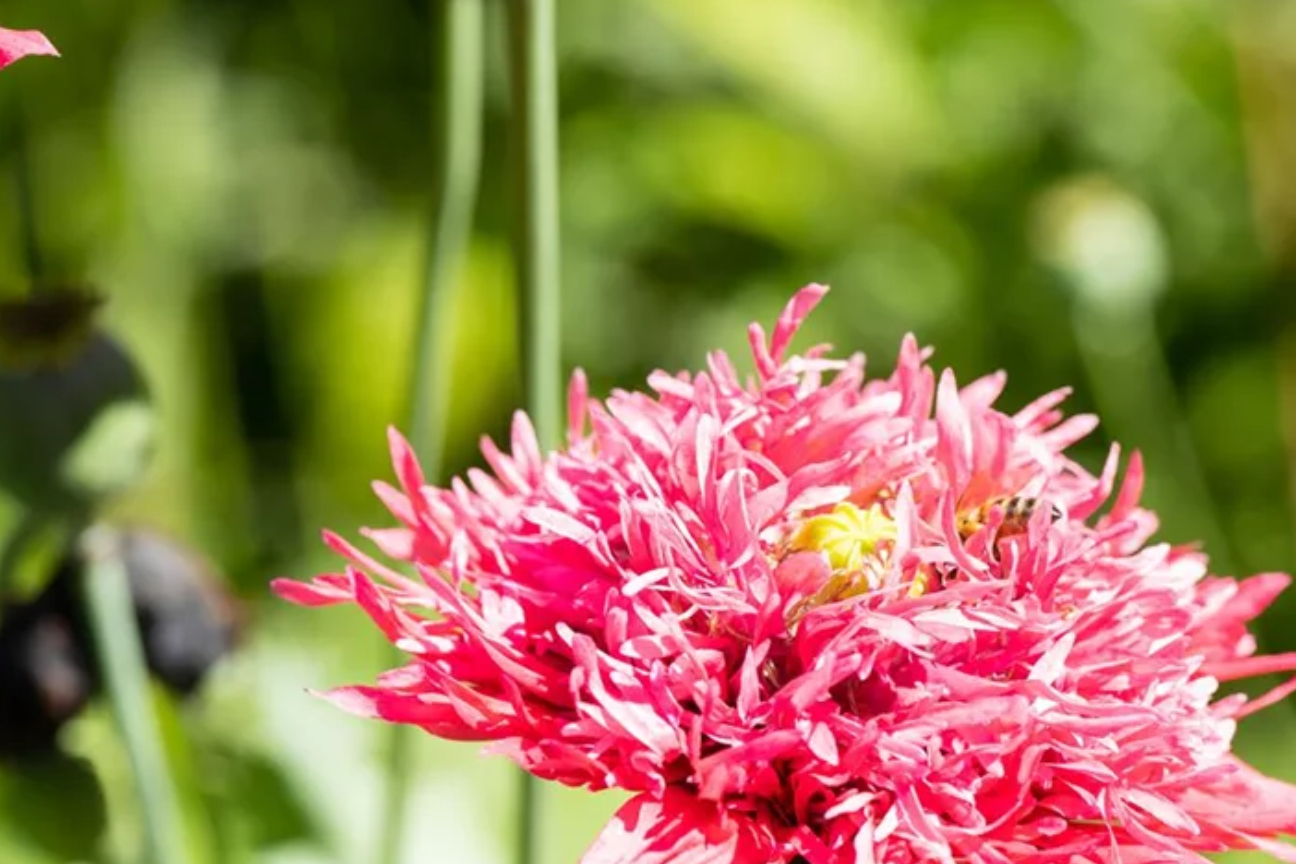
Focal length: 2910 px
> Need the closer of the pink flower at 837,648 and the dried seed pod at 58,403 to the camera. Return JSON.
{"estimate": "pink flower"}
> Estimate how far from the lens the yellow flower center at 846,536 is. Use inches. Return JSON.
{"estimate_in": 12.1}
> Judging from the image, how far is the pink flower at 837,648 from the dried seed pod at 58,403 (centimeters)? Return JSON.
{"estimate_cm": 11.3}
